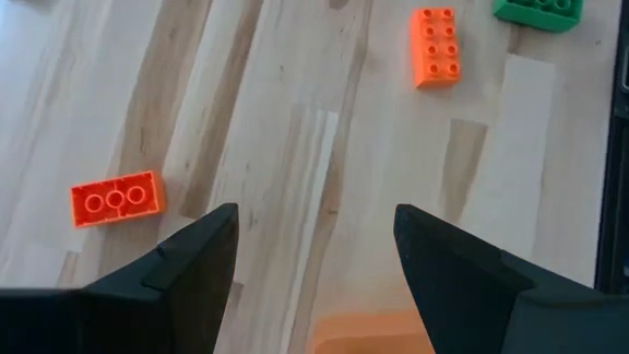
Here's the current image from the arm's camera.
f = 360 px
Plotting raw top-origin pixel (x, y) centers on a standard y-up chart, which point sits nearer the chart's bottom, the red-orange block seen at (115, 200) or the green block seen at (536, 2)? -> the green block
Which side, right or left, should the arm veer to avoid clipping the red-orange block seen at (115, 200)? -> right
Suppose you trimmed away the right half of the picture. Would most of the red-orange block seen at (115, 200) remain? -> yes
